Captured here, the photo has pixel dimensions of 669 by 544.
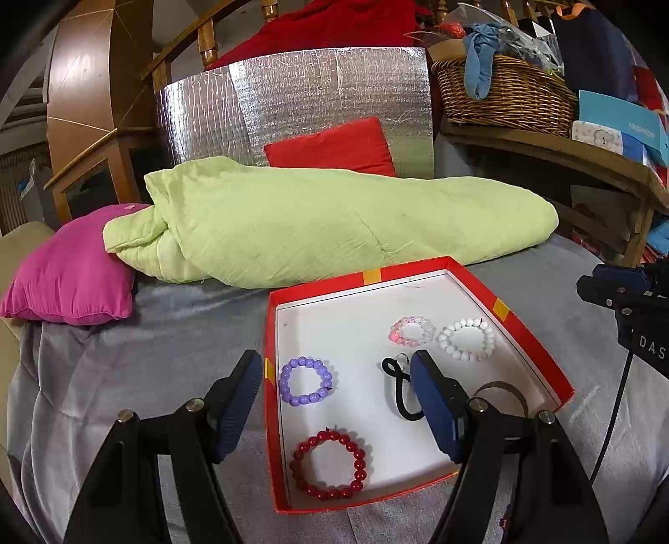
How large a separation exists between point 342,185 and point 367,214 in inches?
2.31

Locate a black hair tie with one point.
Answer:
[397, 389]

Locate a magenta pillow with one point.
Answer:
(67, 276)

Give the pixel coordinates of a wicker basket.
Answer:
(506,92)

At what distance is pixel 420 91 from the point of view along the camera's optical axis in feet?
2.27

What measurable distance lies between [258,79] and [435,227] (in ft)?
2.59

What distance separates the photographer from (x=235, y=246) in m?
0.33

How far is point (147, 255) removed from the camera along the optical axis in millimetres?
332

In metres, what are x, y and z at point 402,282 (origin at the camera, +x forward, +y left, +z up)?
(0.356, -0.098, 0.008)

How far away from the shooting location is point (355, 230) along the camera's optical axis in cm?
34.5

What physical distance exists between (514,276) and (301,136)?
773 millimetres

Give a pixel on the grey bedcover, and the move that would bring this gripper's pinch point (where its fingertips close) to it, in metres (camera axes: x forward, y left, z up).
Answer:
[126, 356], offset (0.180, 0.343, -0.079)

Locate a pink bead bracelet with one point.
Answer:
[411,331]

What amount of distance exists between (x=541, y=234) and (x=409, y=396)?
0.42 metres

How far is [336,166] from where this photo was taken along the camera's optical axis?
766 millimetres

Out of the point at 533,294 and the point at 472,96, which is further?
the point at 472,96

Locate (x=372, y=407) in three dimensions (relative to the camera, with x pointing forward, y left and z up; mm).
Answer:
(211, -35, -108)

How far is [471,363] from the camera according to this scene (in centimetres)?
22.7

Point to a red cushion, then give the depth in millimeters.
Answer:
[330,147], 757 millimeters

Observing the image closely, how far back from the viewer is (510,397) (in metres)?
0.18

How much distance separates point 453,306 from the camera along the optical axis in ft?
0.99

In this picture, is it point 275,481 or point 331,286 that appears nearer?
point 275,481

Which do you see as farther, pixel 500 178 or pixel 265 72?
pixel 500 178
